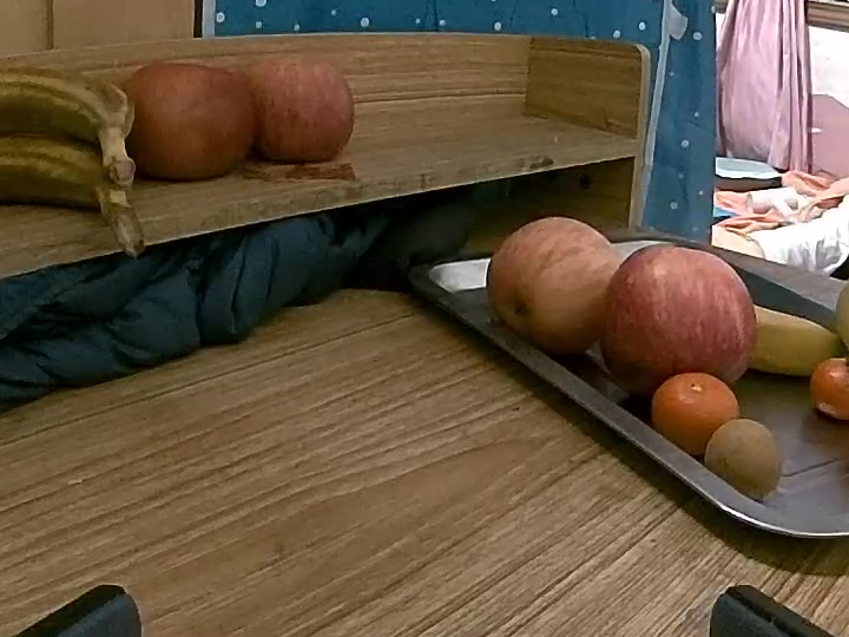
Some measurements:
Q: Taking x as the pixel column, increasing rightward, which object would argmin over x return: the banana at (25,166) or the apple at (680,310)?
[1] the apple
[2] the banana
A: [2] the banana
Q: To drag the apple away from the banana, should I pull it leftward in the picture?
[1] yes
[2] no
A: [2] no
